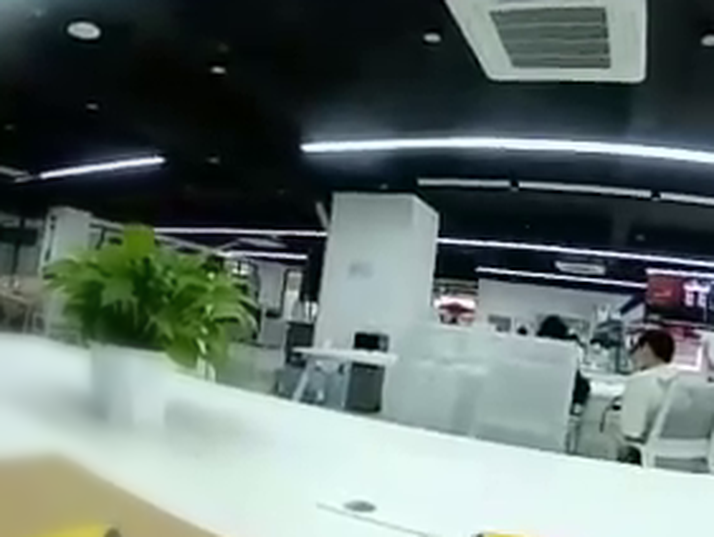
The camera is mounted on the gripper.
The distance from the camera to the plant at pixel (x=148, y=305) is 2.6 feet.
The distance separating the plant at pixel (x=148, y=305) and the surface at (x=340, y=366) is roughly 11.8 feet.
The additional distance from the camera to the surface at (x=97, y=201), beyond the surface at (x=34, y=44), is 7.1 feet.
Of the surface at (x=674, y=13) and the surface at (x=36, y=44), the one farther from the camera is the surface at (x=36, y=44).
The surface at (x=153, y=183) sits 17.0 feet from the camera.
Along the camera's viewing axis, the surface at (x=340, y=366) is 14.1 feet out.
